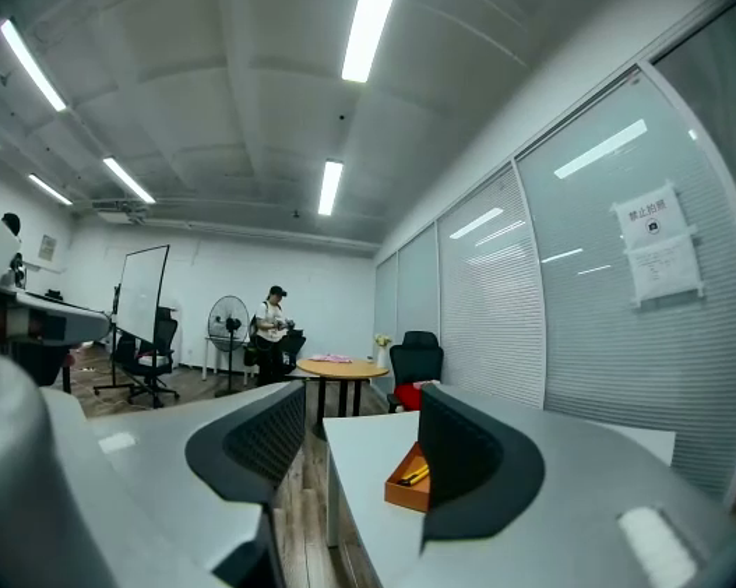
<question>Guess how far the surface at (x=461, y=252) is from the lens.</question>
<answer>1.77m.</answer>
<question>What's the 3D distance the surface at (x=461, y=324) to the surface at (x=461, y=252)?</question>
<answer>0.64m.</answer>
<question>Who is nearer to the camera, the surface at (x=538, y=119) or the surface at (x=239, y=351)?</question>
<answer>The surface at (x=538, y=119).</answer>
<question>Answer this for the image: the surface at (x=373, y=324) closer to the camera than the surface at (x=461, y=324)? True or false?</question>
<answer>False.</answer>
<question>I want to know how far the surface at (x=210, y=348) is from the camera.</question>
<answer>3.28m.</answer>
